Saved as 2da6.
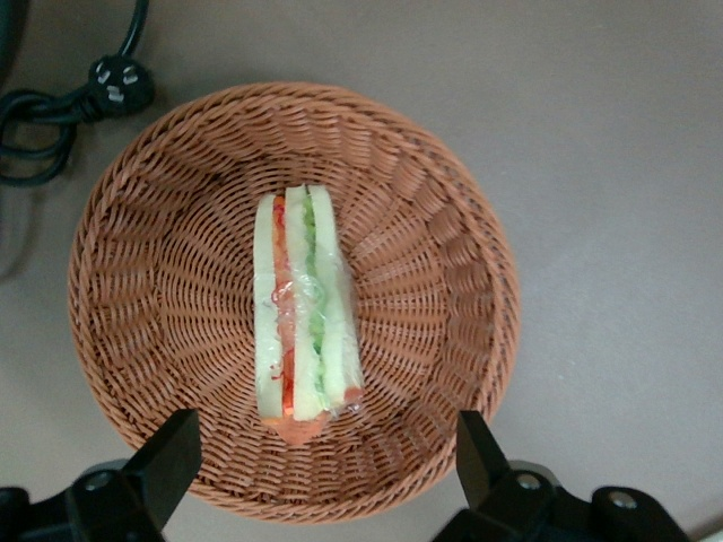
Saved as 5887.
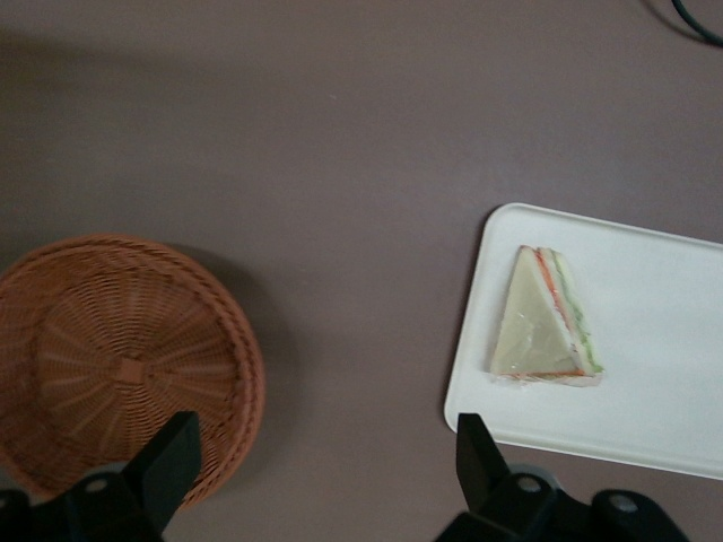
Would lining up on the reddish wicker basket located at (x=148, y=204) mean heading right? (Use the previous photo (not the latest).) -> no
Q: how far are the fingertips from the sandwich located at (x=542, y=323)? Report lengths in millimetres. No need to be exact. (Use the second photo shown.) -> 380 mm
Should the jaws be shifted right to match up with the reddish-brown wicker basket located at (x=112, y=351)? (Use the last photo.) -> no
